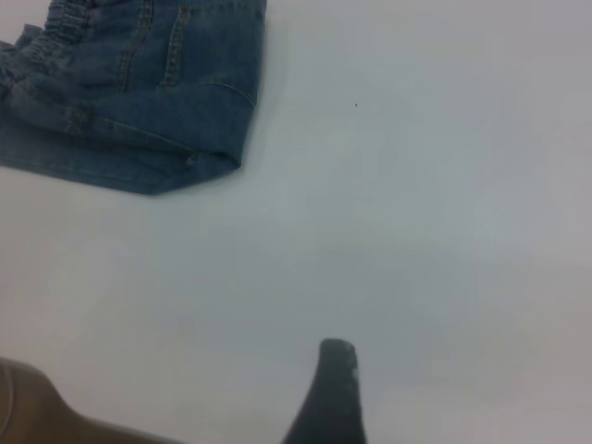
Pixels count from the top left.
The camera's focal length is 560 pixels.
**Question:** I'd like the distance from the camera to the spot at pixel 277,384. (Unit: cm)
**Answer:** The depth of the spot at pixel 277,384 is 41.6 cm.

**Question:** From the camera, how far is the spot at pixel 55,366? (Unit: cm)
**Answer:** The distance between the lens and the spot at pixel 55,366 is 43.1 cm.

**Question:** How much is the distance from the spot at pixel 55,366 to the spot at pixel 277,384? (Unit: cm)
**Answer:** The actual distance between the spot at pixel 55,366 and the spot at pixel 277,384 is close to 17.0 cm.

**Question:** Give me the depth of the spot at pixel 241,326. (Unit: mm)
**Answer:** The spot at pixel 241,326 is at a depth of 440 mm.

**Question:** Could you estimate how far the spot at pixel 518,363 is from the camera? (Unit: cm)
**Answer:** The camera sees the spot at pixel 518,363 at a depth of 41.1 cm.

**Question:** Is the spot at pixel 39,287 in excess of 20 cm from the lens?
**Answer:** Yep.

